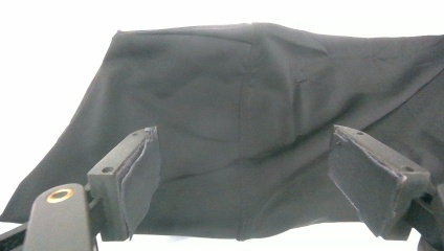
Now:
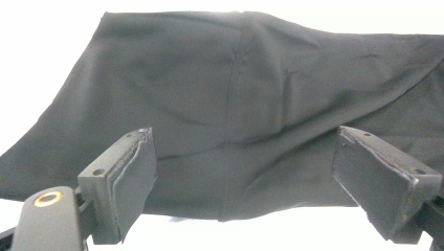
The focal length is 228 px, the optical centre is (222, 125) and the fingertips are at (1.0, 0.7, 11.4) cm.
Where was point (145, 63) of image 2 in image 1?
[156, 80]
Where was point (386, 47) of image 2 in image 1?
[395, 48]
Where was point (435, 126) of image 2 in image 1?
out of view
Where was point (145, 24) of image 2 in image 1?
[155, 41]
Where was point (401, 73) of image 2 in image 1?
[412, 72]
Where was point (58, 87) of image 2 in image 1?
[74, 110]
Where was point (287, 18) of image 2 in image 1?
[294, 26]
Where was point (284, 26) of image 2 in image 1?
[291, 35]
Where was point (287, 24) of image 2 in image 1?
[295, 32]
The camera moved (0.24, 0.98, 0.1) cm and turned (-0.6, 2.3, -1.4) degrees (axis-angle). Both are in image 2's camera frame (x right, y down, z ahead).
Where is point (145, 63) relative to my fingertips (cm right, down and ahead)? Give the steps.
Same point in image 1: (156, 80)
Lens distortion: small
Without the rotation = (156, 80) rotated by (0.6, -2.3, 1.4) degrees = (147, 75)
Shift in y = 75 - 63 = 12 px
Pixels from centre = 75 - 125 = -50 px
Depth = (focal length · move down - pixels from centre · move ahead) / shift = (228 · 0.98 - (-50) · 0.1) / 12 = (223.44 - (-5)) / 12 = 228.44 / 12 = 19.0 cm
Right of the camera = (x - centre x) · depth / focal length = (145 - 222) · 19.0 / 228 = -6.4 cm
Down from the camera = (y - centre y) · depth / focal length = (63 - 125) · 19.0 / 228 = -5.2 cm
Offset = (right, down, depth) - fingertips = (-6.4, -5.2, 19.0) - (1.0, 0.7, 11.4) = (-7.4, -5.9, 7.6) cm
Between the fingers? no
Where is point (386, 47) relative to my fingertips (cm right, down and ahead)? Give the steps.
Same point in image 1: (395, 48)
Lens distortion: small
Without the rotation = (395, 48) rotated by (0.6, -2.3, 1.4) degrees = (383, 52)
Shift in y = 52 - 47 = 5 px, too small to triangulate
Depth ≈ 25.7 cm
Right of the camera ≈ 18.8 cm
Down from the camera ≈ -8.9 cm
Offset = (right, down, depth) - fingertips = (18.8, -8.9, 25.7) - (1.0, 0.7, 11.4) = (17.8, -9.6, 14.3) cm
Between the fingers? no
